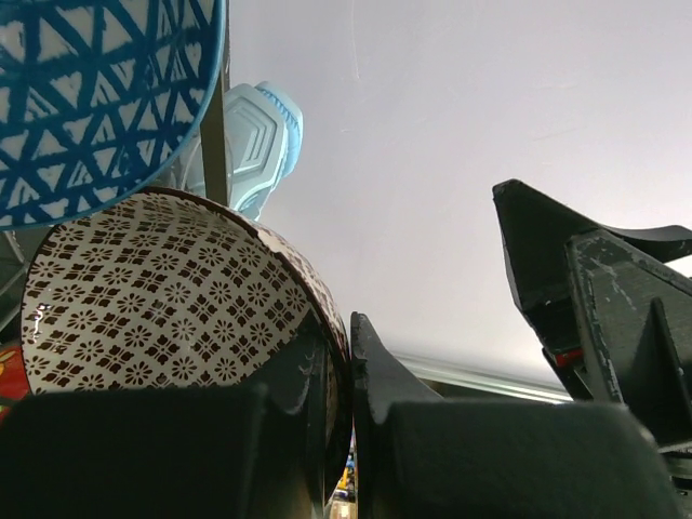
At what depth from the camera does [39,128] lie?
0.316 ft

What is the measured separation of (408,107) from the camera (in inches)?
21.37

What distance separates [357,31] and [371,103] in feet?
0.279

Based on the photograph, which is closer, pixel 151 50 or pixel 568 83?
pixel 151 50

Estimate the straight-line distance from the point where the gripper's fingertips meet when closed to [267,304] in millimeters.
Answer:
32

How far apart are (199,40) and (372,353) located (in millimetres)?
81

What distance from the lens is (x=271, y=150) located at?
1.256 feet

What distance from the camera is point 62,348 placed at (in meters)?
0.155

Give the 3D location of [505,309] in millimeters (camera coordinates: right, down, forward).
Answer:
(281, 82, 750)

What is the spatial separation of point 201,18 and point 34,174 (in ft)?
0.186

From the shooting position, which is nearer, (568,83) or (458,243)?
(568,83)

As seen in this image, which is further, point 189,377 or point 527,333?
point 527,333

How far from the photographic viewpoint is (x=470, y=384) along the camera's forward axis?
0.849 m

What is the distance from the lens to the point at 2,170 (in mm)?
99

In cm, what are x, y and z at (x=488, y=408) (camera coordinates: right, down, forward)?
(1.2, 1.2, 3.6)

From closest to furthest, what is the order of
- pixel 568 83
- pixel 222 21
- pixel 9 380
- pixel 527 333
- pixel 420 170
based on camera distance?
pixel 222 21
pixel 9 380
pixel 568 83
pixel 420 170
pixel 527 333

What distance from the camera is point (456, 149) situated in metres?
0.572

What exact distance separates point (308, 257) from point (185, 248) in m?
0.561

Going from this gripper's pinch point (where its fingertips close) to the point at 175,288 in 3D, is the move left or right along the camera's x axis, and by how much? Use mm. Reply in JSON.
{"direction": "left", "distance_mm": 66}

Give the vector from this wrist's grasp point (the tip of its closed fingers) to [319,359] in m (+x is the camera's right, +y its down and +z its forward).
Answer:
(-0.005, 0.003, -0.052)

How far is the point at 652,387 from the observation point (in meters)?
0.153

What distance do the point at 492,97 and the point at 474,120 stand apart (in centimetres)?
3.4

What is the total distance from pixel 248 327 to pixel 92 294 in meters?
0.059

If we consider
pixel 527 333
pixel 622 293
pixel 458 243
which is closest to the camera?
pixel 622 293

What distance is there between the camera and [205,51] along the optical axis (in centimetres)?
9.2

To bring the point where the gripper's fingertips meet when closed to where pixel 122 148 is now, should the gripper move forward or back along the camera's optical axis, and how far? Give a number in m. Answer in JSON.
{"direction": "back", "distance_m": 0.045}

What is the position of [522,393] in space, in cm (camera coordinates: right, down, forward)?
(35.9, 26.5, 85.7)
